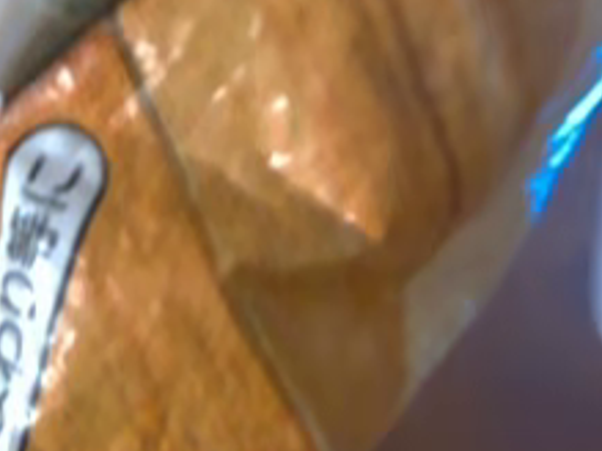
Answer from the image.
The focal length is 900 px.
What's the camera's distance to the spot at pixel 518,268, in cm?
37.2 cm
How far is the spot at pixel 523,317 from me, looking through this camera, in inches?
14.1 in
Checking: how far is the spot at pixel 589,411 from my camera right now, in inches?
12.8 in
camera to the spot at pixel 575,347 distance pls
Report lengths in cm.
33.9 cm
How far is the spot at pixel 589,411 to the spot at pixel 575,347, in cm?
2.4 cm
